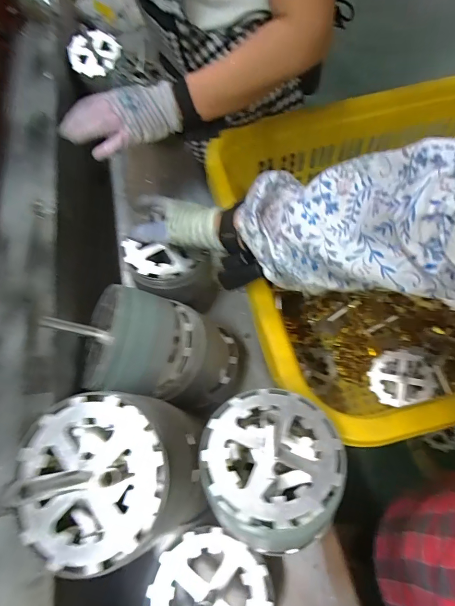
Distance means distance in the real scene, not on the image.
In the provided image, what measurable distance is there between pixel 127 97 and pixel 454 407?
56.9cm

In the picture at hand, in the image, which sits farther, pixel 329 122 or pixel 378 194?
pixel 329 122

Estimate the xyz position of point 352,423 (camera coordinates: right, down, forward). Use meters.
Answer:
(0.137, 0.131, 0.395)

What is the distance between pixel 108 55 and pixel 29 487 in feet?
3.333

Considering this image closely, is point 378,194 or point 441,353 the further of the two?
point 441,353

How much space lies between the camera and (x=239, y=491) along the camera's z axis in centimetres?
31.5

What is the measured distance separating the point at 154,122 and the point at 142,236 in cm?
18.0

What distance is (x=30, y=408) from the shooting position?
1.265ft

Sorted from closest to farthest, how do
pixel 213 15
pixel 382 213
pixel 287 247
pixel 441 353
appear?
pixel 382 213 → pixel 287 247 → pixel 213 15 → pixel 441 353

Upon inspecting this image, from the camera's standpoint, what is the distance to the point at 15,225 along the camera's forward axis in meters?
0.525

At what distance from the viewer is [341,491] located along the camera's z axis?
1.009 ft

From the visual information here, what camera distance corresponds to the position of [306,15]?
0.468 m

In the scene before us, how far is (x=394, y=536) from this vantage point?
46.2 cm

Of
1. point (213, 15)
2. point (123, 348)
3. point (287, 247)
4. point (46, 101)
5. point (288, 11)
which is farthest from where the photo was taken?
point (46, 101)

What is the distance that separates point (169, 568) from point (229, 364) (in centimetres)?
24.5

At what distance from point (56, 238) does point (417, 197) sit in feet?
1.531

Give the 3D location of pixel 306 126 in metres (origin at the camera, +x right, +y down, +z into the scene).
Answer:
(0.155, -0.344, 0.703)

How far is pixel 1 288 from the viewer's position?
1.530 feet

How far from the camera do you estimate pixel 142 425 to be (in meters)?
0.287

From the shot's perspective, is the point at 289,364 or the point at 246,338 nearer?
the point at 289,364

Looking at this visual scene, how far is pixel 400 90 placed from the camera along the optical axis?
694 mm

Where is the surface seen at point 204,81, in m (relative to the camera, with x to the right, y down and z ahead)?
(-0.032, -0.313, 0.509)

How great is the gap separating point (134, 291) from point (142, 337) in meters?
0.058
